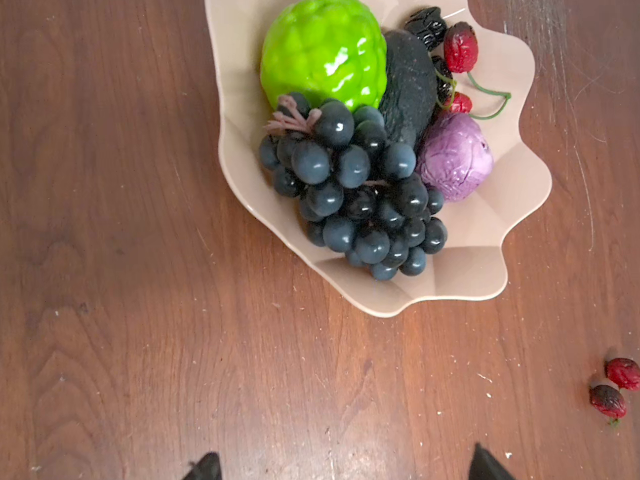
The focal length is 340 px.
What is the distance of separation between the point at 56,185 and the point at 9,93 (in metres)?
0.051

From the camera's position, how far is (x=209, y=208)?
23.2 centimetres

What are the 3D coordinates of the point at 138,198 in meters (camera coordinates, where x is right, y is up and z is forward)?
(-0.108, 0.022, 0.219)

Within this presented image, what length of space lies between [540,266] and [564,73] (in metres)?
0.225

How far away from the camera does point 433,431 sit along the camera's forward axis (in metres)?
0.261

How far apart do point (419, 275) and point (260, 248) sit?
10.9 centimetres

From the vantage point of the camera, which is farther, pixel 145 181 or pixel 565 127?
pixel 565 127

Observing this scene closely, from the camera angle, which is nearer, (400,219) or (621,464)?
(400,219)

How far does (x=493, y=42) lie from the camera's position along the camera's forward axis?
30.1cm

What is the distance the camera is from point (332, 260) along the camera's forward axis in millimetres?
200

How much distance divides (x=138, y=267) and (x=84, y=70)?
112 millimetres

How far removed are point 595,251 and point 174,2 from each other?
459mm

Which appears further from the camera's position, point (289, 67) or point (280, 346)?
point (280, 346)

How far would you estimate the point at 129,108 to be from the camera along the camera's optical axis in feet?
0.742

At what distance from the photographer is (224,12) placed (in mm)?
194

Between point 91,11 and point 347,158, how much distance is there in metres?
0.186

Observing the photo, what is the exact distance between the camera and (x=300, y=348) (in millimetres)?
237

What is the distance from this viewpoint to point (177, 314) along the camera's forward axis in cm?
21.5

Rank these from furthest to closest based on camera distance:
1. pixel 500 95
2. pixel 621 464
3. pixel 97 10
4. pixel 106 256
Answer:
pixel 621 464
pixel 500 95
pixel 97 10
pixel 106 256

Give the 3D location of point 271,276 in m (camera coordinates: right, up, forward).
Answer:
(-0.033, -0.025, 0.238)

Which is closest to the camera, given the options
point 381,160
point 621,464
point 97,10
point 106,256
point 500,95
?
point 381,160

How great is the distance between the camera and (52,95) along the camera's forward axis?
0.214m

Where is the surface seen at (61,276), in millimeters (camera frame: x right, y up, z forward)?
(-141, -20, 200)
